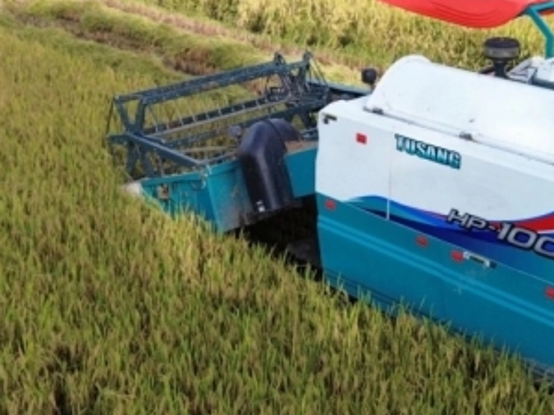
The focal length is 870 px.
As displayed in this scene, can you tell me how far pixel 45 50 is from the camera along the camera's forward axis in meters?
9.27

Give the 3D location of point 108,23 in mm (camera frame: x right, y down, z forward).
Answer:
(-2251, -2458, 11432)

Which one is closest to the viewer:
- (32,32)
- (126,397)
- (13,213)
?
(126,397)

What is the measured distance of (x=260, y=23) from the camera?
11.5 meters

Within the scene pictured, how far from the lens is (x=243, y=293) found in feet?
14.6

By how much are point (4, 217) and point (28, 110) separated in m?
2.27

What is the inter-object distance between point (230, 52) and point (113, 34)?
2.09 m

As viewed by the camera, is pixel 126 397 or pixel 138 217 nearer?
pixel 126 397

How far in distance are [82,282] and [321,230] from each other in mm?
1325

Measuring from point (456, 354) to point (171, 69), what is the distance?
21.2 ft

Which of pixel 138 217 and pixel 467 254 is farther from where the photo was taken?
pixel 138 217

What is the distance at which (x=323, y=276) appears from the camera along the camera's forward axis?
5.17m

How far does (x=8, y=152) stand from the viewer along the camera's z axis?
615cm

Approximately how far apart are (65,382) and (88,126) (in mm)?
3455

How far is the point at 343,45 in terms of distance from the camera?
10.8m

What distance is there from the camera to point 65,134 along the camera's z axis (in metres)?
6.63

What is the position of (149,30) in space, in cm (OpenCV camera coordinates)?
(-163, -225, 1095)

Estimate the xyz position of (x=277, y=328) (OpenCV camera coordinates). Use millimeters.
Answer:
(-5, 572, 4194)

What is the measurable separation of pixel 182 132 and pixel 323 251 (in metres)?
1.90

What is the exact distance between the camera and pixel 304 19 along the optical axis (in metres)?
11.0

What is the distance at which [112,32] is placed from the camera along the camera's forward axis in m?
11.3

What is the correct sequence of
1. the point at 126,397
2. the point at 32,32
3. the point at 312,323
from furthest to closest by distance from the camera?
the point at 32,32 > the point at 312,323 > the point at 126,397
